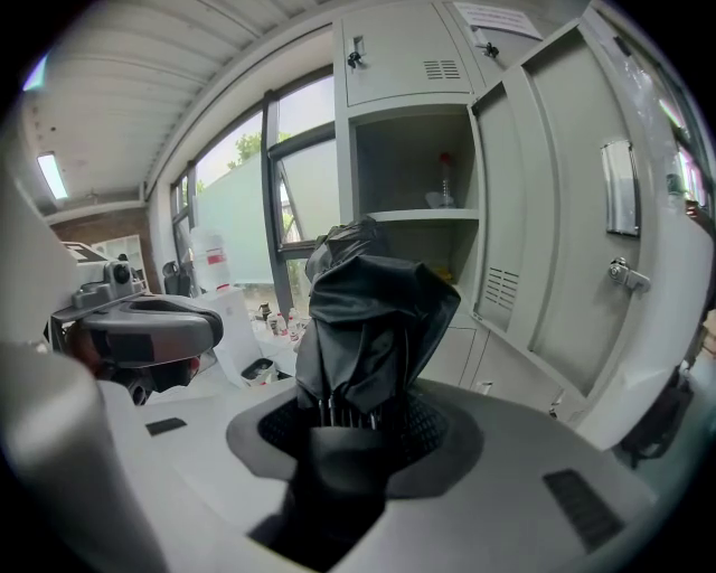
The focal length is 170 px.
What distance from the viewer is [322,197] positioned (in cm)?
117.9

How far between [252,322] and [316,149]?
162.5 centimetres

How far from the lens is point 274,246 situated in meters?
1.273

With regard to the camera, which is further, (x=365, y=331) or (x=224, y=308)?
(x=224, y=308)

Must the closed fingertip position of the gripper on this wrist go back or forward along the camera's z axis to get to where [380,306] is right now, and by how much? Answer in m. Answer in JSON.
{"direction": "back", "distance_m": 0.029}

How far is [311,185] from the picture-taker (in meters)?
1.174

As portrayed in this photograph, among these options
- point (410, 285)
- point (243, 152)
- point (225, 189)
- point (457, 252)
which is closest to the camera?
point (410, 285)

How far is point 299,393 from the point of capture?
0.073 metres

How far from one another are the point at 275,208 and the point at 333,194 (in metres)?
0.505

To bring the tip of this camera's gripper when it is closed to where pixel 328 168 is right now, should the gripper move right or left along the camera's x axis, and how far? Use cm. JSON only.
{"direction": "left", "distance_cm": 21.3}

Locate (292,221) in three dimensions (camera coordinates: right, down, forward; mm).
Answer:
(-552, -560, 1315)

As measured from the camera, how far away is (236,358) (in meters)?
1.078

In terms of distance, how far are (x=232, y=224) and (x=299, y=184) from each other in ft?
3.066

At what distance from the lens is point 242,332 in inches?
44.86

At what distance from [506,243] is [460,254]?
275mm

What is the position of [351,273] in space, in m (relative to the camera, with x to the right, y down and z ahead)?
(-0.003, -0.007, 0.082)

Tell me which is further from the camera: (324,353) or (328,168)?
(328,168)

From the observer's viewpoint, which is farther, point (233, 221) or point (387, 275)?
point (233, 221)

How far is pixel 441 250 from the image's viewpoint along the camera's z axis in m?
0.639

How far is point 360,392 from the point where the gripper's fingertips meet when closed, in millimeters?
40

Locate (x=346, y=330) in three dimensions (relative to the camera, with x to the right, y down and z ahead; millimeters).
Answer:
(-6, 21, 82)

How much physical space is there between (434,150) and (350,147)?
0.335 meters

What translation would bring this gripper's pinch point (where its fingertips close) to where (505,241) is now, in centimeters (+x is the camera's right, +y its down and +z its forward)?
(24.1, -12.7, 10.9)

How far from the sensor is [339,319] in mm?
81

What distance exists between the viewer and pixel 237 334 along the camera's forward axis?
1104 mm

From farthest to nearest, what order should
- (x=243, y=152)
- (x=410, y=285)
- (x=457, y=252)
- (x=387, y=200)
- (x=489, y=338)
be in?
(x=243, y=152) > (x=387, y=200) > (x=457, y=252) > (x=489, y=338) > (x=410, y=285)

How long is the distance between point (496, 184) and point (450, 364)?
1.242ft
